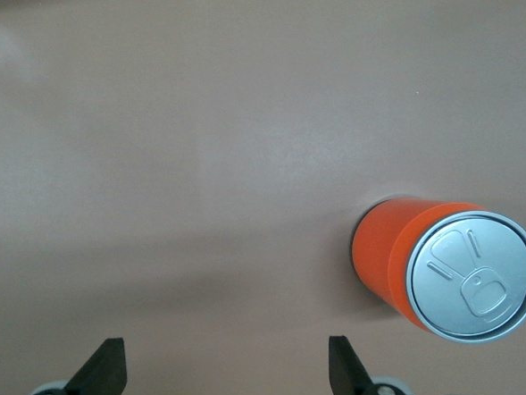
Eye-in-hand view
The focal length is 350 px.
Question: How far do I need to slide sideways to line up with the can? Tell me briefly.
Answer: Approximately 25.5 centimetres right.

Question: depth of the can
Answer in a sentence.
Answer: The can sits about 41.3 centimetres away.

